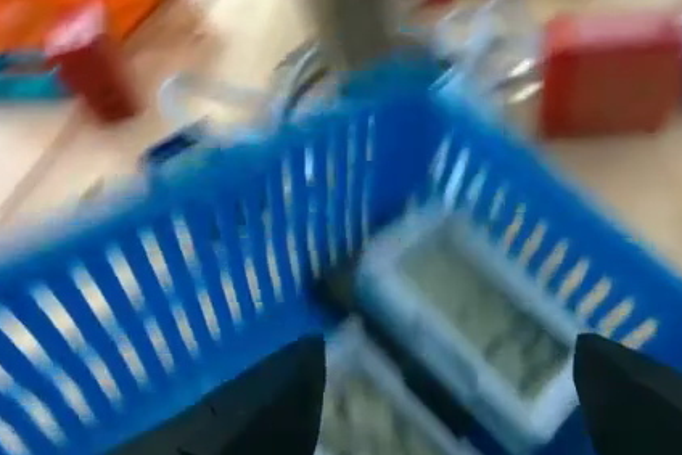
[INFO] the orange basket at pixel (2, 5) separation from fingertips (centimeters): 36.2
